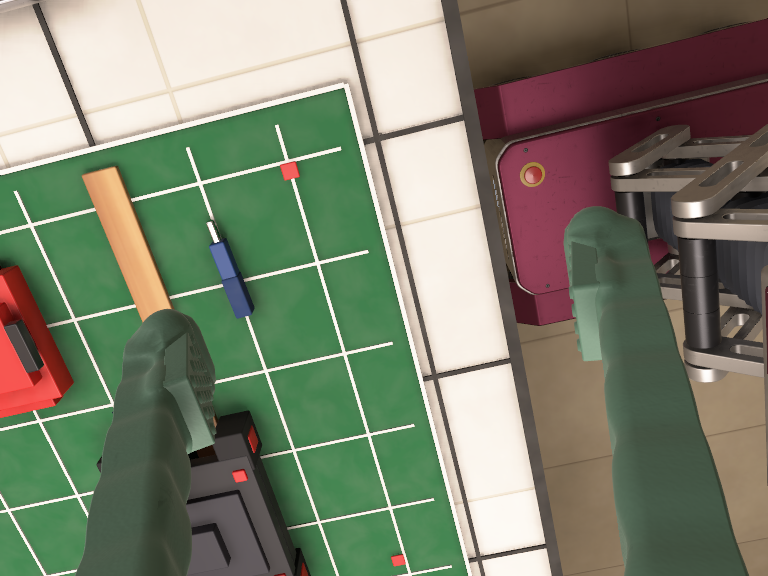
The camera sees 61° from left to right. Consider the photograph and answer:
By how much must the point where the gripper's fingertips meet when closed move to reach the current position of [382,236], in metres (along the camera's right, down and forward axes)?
(-0.001, -0.061, 0.555)

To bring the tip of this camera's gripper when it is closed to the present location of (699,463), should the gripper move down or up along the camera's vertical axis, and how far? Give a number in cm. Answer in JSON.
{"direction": "down", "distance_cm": 1.8}

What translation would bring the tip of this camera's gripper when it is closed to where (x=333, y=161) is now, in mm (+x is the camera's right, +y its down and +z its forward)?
(-55, -141, 529)

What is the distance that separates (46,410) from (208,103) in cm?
44.4

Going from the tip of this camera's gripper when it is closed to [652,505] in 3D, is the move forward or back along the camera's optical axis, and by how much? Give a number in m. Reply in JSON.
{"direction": "back", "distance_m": 0.097}

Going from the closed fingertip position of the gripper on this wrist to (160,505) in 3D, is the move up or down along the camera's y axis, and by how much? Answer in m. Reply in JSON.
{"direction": "down", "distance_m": 0.031}

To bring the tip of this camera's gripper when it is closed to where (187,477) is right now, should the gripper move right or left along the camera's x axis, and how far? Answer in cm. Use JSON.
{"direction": "left", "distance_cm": 3.8}

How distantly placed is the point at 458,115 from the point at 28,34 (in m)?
0.450

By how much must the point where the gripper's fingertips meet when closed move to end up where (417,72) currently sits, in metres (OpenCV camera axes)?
(0.035, -0.228, 0.501)

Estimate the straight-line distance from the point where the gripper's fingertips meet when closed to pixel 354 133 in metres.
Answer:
0.546

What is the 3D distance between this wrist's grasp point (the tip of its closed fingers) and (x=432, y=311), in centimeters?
60.4

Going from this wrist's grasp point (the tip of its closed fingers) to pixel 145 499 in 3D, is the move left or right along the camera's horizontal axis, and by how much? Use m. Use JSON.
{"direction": "left", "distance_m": 0.037}

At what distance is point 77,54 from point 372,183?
13.04 inches

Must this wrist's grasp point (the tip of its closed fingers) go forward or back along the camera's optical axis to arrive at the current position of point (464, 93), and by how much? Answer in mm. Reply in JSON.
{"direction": "forward", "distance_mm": 499}

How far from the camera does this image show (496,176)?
4.085ft

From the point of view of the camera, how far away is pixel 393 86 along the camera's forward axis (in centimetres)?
67.9

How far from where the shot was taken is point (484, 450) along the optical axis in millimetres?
847

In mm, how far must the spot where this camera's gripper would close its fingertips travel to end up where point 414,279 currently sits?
586

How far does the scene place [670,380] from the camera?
96 mm

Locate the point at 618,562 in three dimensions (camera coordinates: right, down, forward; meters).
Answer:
(0.697, 0.816, 1.920)
